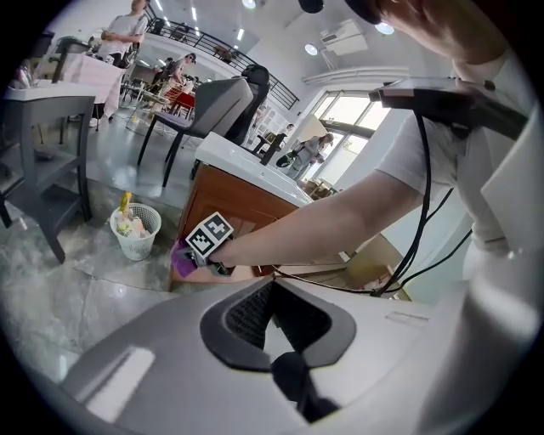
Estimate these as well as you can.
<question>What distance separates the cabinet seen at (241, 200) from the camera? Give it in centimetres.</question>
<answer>Depth: 38.3 cm.</answer>
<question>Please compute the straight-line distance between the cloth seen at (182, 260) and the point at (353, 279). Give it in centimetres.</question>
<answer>Around 278.9 cm.</answer>
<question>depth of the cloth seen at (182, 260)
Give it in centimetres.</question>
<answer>Estimated at 33.0 cm.</answer>
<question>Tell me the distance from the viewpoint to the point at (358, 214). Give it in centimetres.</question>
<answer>I'd estimate 20.6 cm.</answer>
